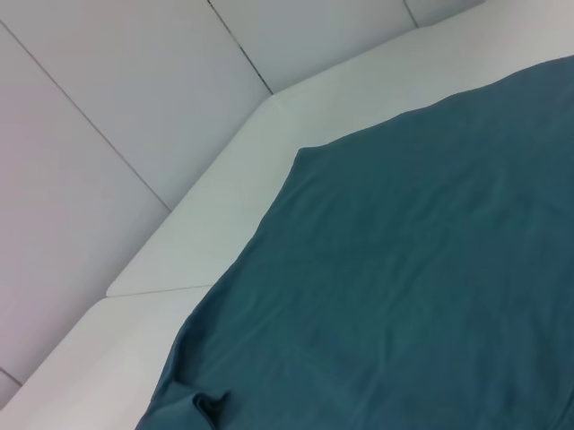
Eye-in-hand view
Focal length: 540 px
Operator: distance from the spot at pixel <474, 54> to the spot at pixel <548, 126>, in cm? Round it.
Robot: 27 centimeters
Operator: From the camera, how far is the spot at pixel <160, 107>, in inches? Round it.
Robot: 42 inches
